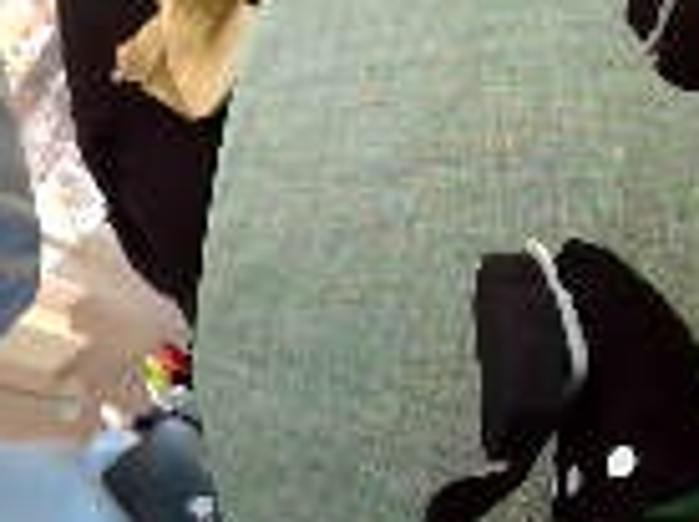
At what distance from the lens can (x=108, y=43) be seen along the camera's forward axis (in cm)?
39.6

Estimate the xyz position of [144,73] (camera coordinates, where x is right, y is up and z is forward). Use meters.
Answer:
(-0.232, 0.228, 0.397)

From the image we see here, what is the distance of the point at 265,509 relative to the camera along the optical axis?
11.9 centimetres

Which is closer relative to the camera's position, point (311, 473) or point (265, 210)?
point (311, 473)

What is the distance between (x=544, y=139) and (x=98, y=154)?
0.482 meters

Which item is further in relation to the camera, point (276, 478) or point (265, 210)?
point (265, 210)

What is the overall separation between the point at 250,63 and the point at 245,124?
1.96 inches

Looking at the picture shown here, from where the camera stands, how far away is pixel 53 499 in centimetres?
15.3

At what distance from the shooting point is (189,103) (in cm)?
43.3

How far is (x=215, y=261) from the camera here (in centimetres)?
16.8

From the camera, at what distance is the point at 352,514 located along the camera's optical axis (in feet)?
0.358

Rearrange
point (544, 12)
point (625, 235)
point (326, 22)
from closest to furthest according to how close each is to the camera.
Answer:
1. point (625, 235)
2. point (544, 12)
3. point (326, 22)

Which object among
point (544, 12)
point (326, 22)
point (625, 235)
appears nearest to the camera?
point (625, 235)

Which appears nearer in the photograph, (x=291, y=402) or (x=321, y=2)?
(x=291, y=402)

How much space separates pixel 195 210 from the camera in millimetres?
463

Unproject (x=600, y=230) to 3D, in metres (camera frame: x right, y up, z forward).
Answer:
(0.079, 0.010, 0.115)

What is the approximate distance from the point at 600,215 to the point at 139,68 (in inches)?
18.61

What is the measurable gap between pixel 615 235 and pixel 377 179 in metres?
0.085

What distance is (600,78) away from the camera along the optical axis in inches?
5.20

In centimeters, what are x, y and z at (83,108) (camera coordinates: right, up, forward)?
(-32.0, 19.8, 39.8)

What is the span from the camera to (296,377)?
0.134 meters

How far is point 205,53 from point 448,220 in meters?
0.425
